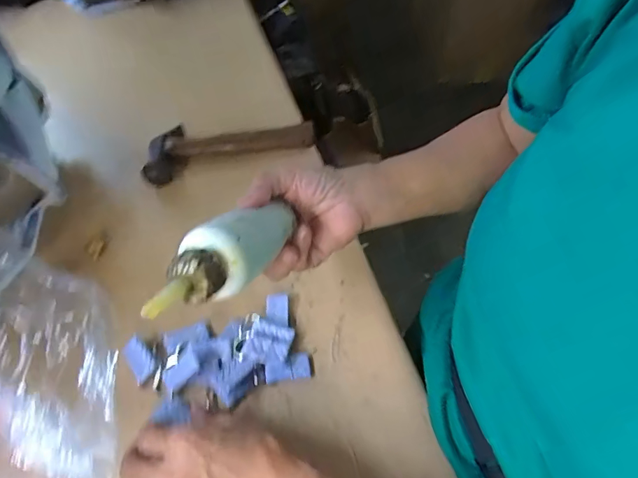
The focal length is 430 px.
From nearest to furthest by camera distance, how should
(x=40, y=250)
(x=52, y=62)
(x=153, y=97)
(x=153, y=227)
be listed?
(x=40, y=250)
(x=153, y=227)
(x=52, y=62)
(x=153, y=97)

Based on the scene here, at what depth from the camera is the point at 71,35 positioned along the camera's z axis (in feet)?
2.51

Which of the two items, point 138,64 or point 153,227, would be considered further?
point 138,64

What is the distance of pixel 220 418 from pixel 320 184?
18.5cm

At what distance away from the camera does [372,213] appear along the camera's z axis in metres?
0.33

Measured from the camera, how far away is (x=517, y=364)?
0.833ft

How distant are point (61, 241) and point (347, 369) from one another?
0.32m

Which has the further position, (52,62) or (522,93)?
(52,62)

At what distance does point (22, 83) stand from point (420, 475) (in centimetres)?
50.8

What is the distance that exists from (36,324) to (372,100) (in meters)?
1.10

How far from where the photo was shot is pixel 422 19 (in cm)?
165.9

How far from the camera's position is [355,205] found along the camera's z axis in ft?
1.06

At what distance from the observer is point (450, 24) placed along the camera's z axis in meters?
1.67

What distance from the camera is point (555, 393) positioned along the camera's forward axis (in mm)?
233

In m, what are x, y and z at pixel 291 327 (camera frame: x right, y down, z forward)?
(-0.025, 0.079, 0.385)

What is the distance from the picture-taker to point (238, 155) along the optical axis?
1.713 ft

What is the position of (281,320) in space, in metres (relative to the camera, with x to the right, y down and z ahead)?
(-0.033, 0.073, 0.383)

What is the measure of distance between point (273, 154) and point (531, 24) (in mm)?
1691

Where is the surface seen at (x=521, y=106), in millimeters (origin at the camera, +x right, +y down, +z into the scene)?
(142, -93, 300)

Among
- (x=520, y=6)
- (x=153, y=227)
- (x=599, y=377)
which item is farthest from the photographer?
(x=520, y=6)

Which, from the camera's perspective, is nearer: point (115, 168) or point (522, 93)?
point (522, 93)

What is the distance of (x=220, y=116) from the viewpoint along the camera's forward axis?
1055mm

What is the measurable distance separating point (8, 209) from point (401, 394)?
15.25 inches
